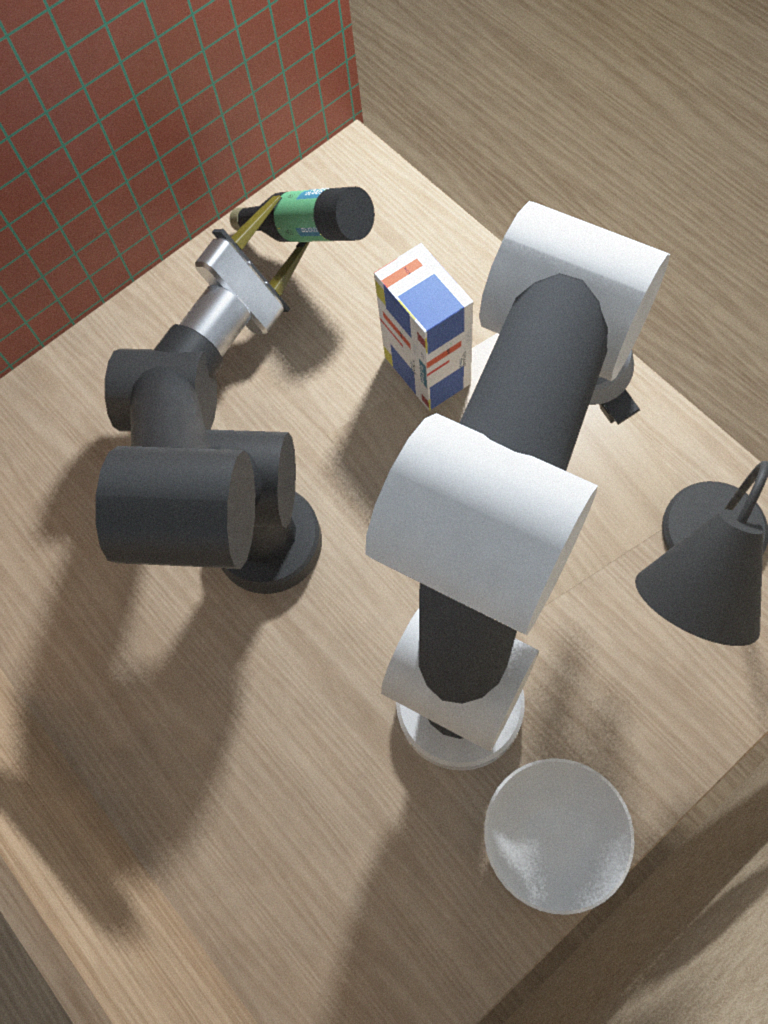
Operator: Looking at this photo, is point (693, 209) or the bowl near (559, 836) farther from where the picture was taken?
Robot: point (693, 209)
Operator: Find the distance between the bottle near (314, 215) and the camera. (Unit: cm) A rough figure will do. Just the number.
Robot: 114
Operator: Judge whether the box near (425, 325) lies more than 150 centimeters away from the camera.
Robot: No.
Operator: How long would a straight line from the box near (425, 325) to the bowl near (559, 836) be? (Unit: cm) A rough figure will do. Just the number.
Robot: 55
